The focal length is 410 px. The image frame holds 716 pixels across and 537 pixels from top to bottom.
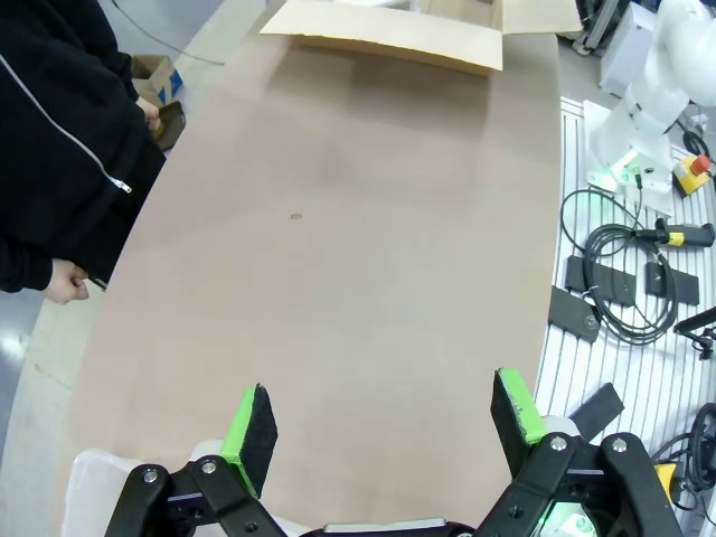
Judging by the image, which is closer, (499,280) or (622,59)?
(499,280)

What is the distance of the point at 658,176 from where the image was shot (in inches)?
26.26

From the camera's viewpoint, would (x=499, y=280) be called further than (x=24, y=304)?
No

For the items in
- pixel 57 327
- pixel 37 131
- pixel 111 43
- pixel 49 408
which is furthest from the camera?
pixel 57 327

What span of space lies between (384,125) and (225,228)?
0.279 meters

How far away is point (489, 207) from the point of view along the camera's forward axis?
21.21 inches

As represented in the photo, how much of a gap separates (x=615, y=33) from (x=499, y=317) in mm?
1967

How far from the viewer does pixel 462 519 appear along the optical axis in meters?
0.413

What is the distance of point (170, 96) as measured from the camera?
5.678 ft

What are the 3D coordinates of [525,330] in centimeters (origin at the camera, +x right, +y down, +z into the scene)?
(21.5, 7.3, 48.5)

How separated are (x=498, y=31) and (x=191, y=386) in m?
0.662

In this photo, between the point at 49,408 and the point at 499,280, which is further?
the point at 49,408

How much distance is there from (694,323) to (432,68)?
618mm

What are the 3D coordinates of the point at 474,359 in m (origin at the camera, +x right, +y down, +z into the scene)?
(0.144, 0.106, 0.476)

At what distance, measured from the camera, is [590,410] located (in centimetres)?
56.7

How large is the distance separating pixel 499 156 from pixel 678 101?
1.201 feet

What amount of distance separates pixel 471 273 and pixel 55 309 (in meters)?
1.663

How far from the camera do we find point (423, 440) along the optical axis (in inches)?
17.61

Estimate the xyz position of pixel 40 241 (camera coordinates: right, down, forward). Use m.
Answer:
(-0.504, -0.051, 0.503)

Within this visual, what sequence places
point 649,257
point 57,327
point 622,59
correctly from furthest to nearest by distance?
point 622,59 → point 57,327 → point 649,257

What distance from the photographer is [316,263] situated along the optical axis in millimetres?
518

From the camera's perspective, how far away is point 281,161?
569 millimetres

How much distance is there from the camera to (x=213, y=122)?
0.599 meters
